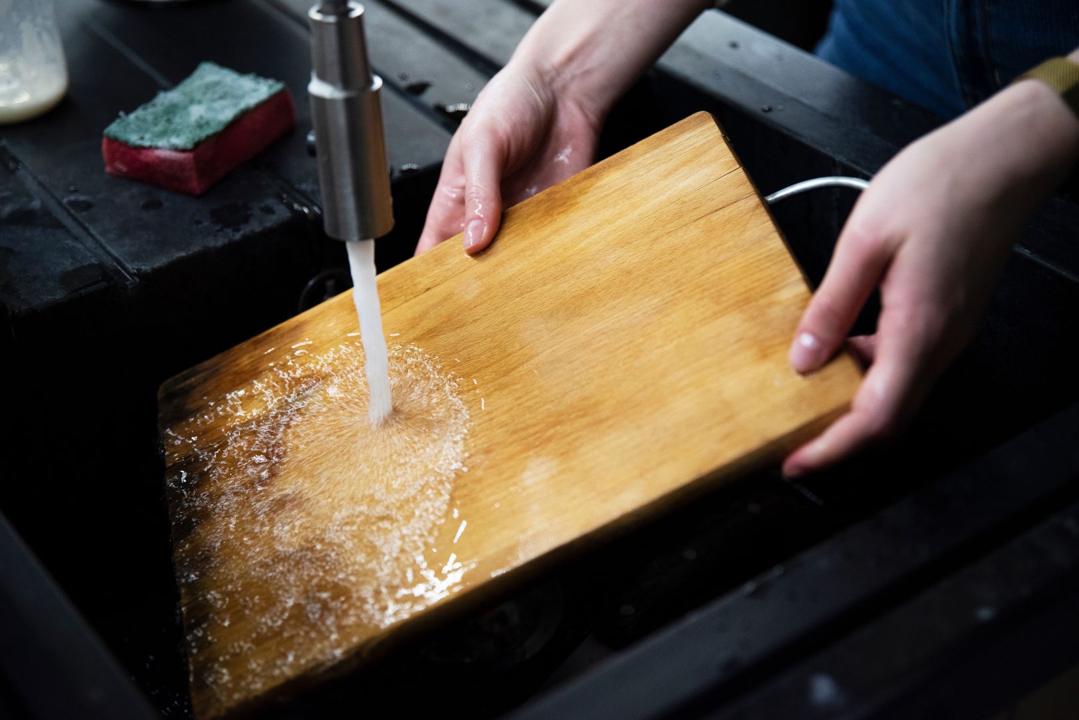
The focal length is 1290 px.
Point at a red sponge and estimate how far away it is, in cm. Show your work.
Position in the image: (199, 130)
Endpoints: (106, 164), (289, 97)
Size in pixels = sqrt((289 - 106)^2 + (164 - 97)^2) = 195 px
Actual size: about 9.5 cm
Distance = focal length * actual size / size in pixels = 1290 * 9.5 / 195 = 62.8 cm
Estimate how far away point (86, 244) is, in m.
0.59
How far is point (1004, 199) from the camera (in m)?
0.45
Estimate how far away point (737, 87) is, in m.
0.66
